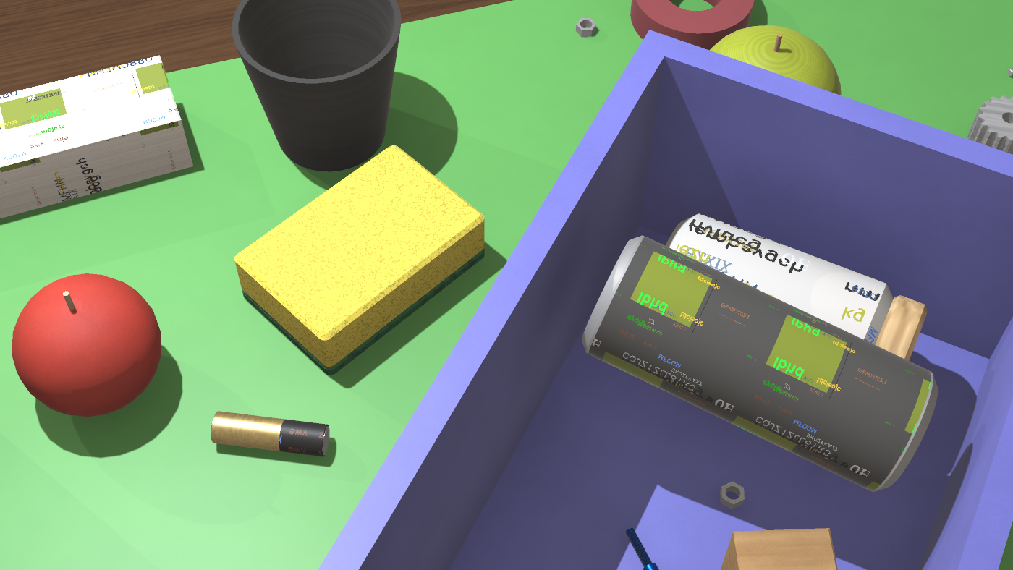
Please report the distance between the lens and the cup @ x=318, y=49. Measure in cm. 71.7 cm.
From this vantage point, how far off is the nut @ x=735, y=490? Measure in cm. 59.8 cm.
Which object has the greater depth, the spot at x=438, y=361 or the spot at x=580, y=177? The spot at x=438, y=361.
